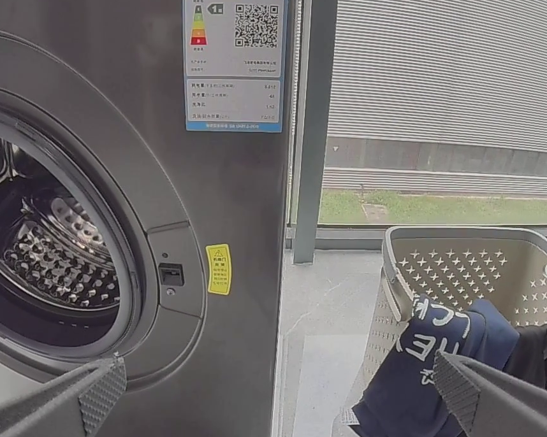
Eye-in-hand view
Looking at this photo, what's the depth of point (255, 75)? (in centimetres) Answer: 20.7 cm
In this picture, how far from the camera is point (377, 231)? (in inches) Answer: 46.0 in
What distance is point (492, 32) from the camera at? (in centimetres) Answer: 83.9 cm
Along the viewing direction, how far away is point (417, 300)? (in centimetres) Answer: 43.2 cm
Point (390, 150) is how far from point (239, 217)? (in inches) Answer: 36.2 in
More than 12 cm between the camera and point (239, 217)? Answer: Yes
